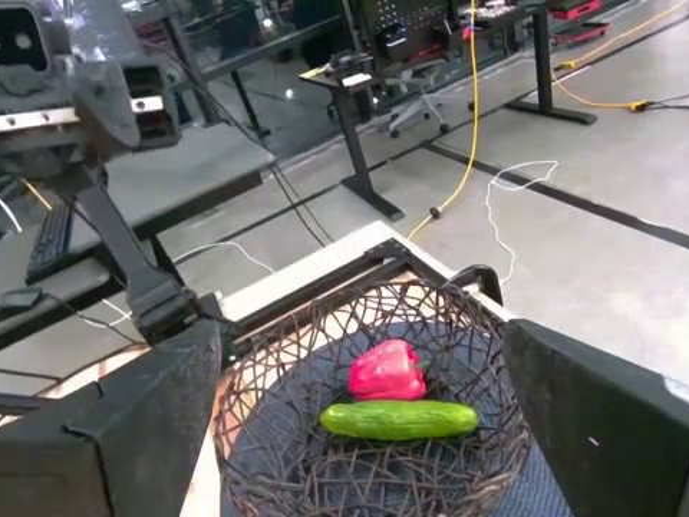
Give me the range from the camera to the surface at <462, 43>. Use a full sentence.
The camera sees the surface at <462, 43> at a depth of 2.35 metres.
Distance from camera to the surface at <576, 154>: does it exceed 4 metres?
no
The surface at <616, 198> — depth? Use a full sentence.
The surface at <616, 198> sits 2.21 metres from the camera.
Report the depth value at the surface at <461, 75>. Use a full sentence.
From the viewpoint of this photo, the surface at <461, 75> is 3.84 metres away.
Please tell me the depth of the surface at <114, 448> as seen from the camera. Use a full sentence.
The surface at <114, 448> appears at a camera distance of 0.06 metres.
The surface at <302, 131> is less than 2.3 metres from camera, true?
no
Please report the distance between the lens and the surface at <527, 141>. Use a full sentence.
Relative to the camera, the surface at <527, 141> sits at a depth of 2.95 metres.
